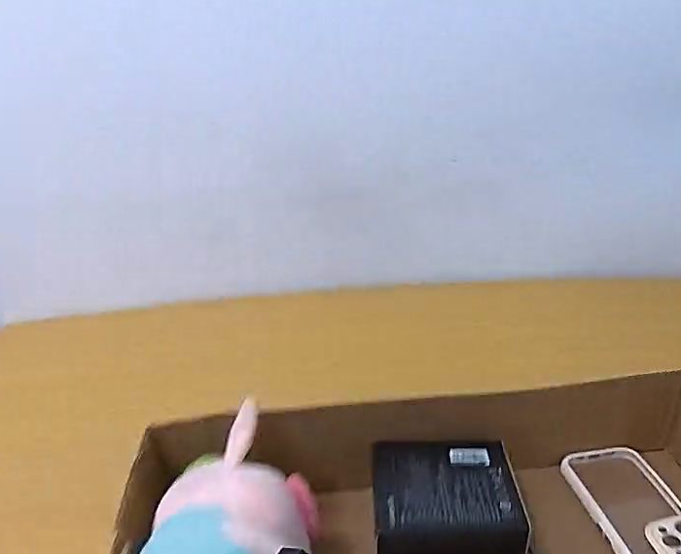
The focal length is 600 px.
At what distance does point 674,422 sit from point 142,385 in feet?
1.854

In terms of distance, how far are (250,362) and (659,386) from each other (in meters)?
0.451

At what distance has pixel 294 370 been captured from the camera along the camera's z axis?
0.674 meters

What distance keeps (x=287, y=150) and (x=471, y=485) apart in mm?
589

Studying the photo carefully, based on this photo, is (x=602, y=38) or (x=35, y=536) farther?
(x=602, y=38)

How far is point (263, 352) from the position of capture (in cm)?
71.9

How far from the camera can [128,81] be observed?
796mm

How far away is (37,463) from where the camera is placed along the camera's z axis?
0.528 meters

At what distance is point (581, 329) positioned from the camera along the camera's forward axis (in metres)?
0.739

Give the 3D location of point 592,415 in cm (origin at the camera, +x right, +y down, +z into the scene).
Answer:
(20.3, 11.0, 44.2)

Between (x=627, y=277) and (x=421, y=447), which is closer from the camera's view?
(x=421, y=447)

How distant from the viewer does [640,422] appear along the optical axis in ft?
1.471

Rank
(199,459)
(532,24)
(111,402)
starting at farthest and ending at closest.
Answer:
(532,24) > (111,402) > (199,459)

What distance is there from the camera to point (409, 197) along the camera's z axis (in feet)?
2.878

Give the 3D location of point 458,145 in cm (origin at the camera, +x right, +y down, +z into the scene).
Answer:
(16.4, -19.5, 85.4)

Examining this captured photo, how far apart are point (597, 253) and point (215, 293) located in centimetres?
61.4

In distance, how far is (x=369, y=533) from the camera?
1.320 feet

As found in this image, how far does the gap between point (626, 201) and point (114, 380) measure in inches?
31.44

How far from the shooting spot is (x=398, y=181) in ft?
2.845

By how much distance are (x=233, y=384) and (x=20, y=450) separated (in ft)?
0.831

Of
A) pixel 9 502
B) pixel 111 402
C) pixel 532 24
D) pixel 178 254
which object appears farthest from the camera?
pixel 178 254

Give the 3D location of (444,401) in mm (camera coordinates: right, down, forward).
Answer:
(76, 92, 429)

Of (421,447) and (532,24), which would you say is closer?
(421,447)
